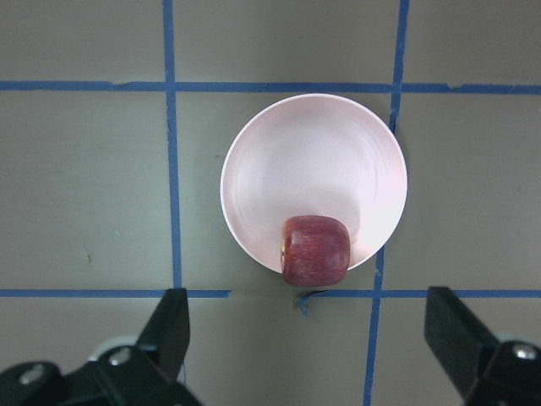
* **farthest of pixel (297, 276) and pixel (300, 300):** pixel (300, 300)
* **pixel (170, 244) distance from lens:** 452mm
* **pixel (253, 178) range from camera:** 426mm
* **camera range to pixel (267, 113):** 393mm
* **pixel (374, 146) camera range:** 415mm
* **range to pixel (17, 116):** 415mm
